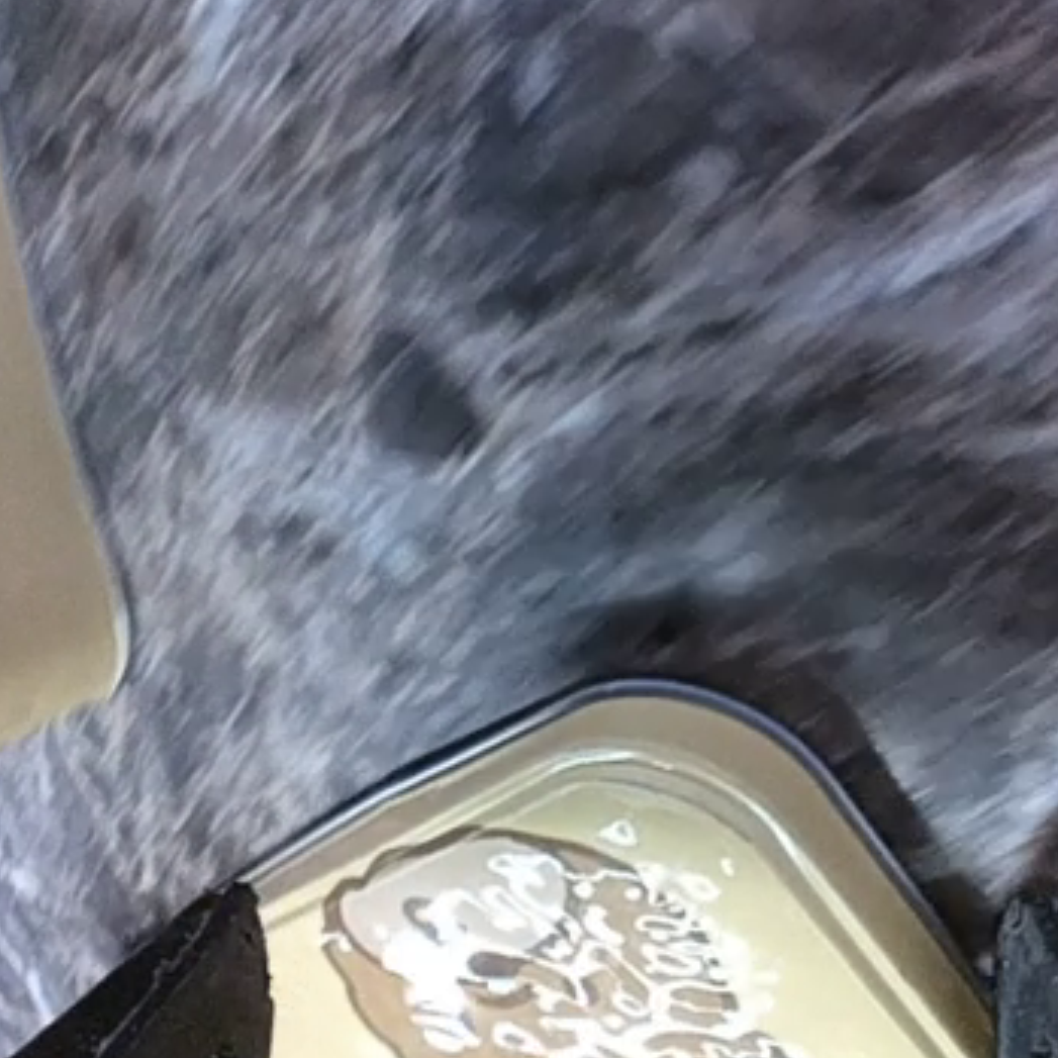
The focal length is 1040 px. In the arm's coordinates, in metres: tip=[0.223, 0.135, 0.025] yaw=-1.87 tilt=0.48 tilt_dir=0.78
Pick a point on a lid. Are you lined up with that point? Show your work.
Lid: pixel (619, 932)
Going straight down, the gripper lands at: (664, 916)
Error right in the picture ≈ -0.005 m
Error up in the picture ≈ -0.004 m
Picture right, in the arm's axes = (cos(yaw), sin(yaw)) = (cos(-1.87), sin(-1.87)) = (-0.295, -0.956)
Picture up, in the arm's axes = (-sin(yaw), cos(yaw)) = (0.956, -0.295)
Move = error right × picture right + error up × picture up = -0.005 × (-0.295, -0.956) + (-0.004) × (0.956, -0.295) = (-0.002, 0.006) m
New position = tip + move = (0.223, 0.135) + (-0.002, 0.006) = (0.221, 0.141) m
Distance to move = √((-0.002)² + 0.006²) = 0.006 m
Lined up (within 0.02 m)? 0.006 < 0.02, so yes
